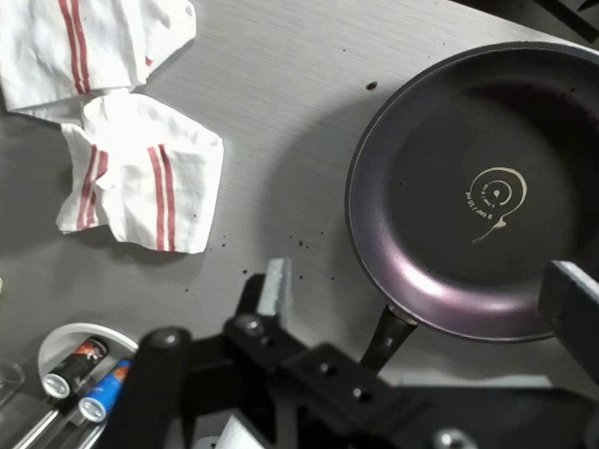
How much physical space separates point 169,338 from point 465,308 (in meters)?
0.492

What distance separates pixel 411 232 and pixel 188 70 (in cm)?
32.5

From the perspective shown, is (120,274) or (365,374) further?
(120,274)

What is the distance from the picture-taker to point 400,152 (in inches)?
19.94

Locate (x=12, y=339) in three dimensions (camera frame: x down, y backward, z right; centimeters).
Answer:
(19.3, -80.0, -47.9)

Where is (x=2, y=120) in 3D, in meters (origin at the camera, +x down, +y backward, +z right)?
(-0.142, -0.649, -0.401)

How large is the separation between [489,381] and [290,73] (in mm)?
462

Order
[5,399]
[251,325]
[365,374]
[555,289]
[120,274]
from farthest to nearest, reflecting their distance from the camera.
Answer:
[5,399] > [120,274] > [555,289] > [251,325] > [365,374]

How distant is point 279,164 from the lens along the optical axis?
1.831ft

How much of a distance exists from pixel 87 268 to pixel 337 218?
39.4cm

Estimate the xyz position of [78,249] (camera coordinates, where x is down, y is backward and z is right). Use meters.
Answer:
(0.037, -0.693, -0.323)

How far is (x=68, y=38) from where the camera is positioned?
1.818 feet

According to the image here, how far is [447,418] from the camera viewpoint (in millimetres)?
76

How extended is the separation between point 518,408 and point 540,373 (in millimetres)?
562

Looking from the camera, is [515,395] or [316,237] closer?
[515,395]

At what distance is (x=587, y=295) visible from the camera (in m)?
0.129

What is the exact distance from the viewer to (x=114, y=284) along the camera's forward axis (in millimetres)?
697

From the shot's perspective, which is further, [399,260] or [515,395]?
[399,260]

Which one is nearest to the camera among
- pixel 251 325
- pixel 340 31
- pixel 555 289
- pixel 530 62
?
pixel 251 325

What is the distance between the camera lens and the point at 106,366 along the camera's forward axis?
0.741m

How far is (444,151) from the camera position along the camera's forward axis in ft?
1.630

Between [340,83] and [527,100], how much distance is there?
0.196 meters

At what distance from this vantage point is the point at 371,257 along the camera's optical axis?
1.673ft
